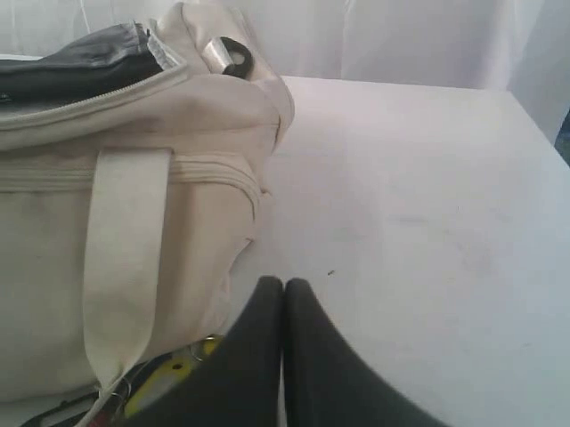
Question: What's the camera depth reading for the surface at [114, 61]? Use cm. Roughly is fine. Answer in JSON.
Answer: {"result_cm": 42}

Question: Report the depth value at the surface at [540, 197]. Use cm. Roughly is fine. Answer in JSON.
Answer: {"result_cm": 45}

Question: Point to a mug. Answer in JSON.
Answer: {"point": null}

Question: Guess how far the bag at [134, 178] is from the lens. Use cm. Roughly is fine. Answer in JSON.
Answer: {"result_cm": 24}

